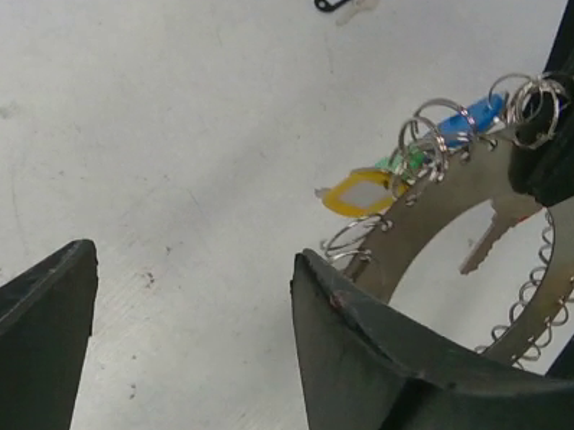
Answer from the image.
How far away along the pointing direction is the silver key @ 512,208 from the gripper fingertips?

Approximately 0.049 meters.

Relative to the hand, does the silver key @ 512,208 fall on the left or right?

Right.

